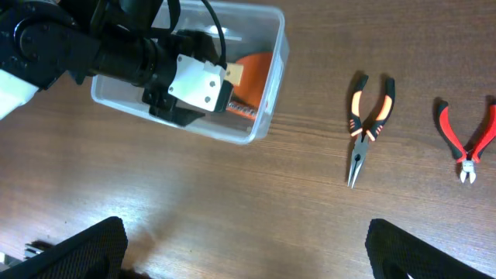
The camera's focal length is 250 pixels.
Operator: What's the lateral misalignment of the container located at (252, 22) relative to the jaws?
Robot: right 0.7 centimetres
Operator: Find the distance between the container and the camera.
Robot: 37.1 centimetres
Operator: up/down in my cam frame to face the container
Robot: up
